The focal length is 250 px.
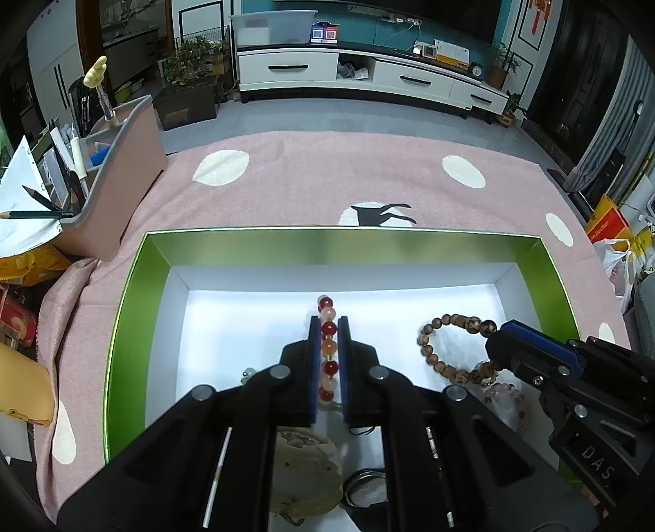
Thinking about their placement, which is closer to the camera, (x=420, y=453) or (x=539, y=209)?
(x=420, y=453)

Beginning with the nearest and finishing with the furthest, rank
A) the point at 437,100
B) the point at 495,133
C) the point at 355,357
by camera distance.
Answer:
1. the point at 355,357
2. the point at 437,100
3. the point at 495,133

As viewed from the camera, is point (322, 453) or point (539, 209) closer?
point (322, 453)

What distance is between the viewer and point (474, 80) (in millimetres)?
1256

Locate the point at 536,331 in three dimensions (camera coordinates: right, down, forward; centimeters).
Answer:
(11.5, 4.0, 9.8)

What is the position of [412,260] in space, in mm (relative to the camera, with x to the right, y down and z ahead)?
(54, 0, 156)

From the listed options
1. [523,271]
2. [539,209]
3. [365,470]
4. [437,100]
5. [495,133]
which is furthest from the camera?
[495,133]

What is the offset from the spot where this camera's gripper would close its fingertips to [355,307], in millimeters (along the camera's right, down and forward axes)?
(21, 0, 51)

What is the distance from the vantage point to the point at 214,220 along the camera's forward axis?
0.724 ft

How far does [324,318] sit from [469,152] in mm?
375

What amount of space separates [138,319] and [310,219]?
0.169 metres

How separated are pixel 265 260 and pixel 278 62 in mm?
1547

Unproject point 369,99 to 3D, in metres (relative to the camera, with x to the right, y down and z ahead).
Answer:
(0.287, -1.092, 1.450)

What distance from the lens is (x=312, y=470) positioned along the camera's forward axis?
0.296ft

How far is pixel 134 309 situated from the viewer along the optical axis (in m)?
0.104

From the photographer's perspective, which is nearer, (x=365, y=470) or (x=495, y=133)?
(x=365, y=470)

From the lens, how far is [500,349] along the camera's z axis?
0.103 metres

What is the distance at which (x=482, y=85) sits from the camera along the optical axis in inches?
51.58

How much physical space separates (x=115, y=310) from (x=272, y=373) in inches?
7.31

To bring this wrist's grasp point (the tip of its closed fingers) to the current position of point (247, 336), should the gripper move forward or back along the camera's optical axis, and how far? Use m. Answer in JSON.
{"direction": "forward", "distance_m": 0.033}

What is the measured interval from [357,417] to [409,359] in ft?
0.364

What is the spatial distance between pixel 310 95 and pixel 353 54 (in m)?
0.406

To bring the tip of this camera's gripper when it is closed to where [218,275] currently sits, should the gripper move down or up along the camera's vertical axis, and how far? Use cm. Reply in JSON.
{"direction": "up", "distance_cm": 2.4}

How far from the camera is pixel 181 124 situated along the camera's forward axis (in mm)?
1189

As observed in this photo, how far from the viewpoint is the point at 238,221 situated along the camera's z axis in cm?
22.4

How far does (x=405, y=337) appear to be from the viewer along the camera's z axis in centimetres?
17.2

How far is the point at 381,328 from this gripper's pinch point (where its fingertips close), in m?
0.061
